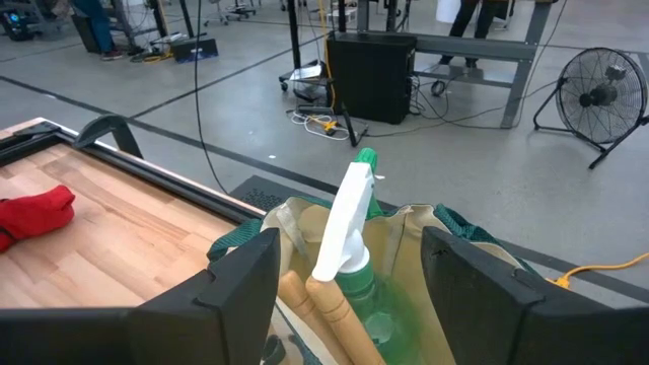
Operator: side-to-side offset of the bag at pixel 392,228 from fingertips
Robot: right 3.6 centimetres
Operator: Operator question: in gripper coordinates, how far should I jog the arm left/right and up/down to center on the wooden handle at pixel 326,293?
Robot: left 0.9 centimetres / down 6.1 centimetres
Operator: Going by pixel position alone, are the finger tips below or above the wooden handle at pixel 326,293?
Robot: above
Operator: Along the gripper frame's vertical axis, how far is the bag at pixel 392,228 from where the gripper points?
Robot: down 4.6 centimetres
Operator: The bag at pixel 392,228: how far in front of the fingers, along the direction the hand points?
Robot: around 9.5 centimetres
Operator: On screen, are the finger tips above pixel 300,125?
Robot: no
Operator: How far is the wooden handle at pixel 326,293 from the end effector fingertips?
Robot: around 7.8 centimetres
